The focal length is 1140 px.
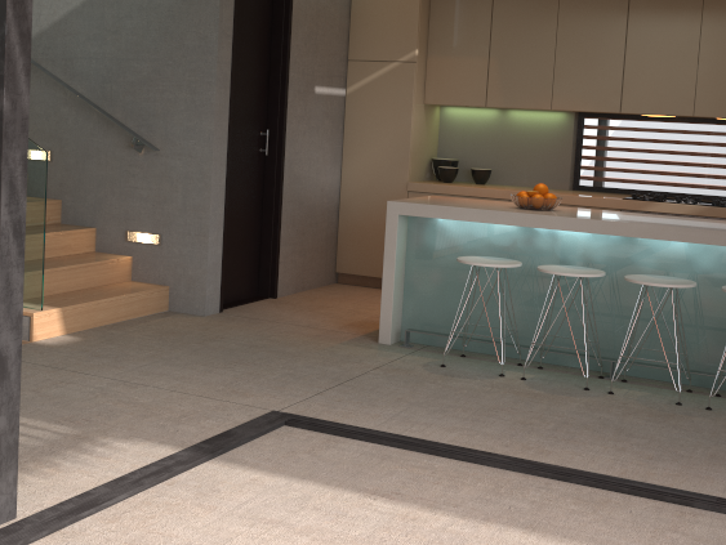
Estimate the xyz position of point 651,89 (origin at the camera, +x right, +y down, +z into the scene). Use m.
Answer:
(2.13, -1.36, 8.60)

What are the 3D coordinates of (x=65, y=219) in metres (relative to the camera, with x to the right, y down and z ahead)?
(-2.16, -0.38, 8.14)

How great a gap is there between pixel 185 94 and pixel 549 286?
2.83 m

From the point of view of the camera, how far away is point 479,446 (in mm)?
5118

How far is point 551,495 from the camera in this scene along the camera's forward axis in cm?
459

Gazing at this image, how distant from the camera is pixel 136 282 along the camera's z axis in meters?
7.87

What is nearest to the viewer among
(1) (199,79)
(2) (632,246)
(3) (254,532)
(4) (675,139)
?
(3) (254,532)

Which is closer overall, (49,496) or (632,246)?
(49,496)

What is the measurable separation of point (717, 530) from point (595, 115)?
5449 millimetres

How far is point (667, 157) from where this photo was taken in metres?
9.14

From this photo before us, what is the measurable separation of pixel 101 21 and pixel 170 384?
322cm

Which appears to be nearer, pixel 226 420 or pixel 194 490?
pixel 194 490

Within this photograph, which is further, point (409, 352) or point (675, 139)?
point (675, 139)

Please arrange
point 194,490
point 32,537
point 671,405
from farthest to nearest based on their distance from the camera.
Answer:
point 671,405, point 194,490, point 32,537

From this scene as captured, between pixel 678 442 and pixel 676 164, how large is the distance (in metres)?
4.16

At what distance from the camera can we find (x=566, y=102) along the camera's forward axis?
8.86m

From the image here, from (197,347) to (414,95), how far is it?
3342 millimetres

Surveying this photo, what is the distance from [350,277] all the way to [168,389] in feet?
13.2

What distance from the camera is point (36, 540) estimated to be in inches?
146

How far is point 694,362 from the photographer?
21.7ft

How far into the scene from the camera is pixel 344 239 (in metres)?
9.49

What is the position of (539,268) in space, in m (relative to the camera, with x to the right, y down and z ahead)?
(0.98, -0.03, 6.45)

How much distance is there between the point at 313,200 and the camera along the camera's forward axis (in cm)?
905
